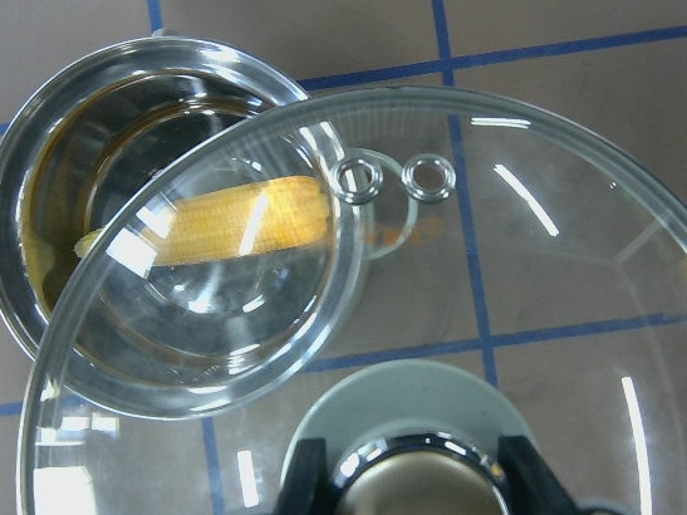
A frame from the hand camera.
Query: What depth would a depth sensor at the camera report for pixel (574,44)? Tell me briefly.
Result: 48.0 cm, roughly.
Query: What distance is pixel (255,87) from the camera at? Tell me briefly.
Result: I'd say 38.0 cm.
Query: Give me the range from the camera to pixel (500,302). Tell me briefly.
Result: 38.7 cm from the camera.
